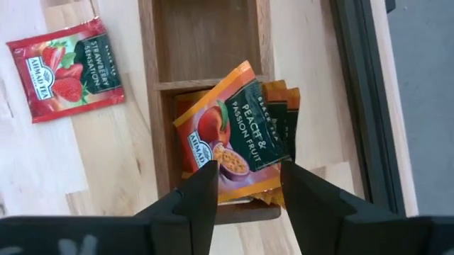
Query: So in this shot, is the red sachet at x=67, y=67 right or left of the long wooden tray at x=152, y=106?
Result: left
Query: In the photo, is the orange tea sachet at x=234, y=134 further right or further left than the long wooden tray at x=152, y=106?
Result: right
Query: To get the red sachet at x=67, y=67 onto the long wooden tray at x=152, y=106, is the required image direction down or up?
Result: down
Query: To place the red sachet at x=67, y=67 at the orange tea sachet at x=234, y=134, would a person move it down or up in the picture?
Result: down
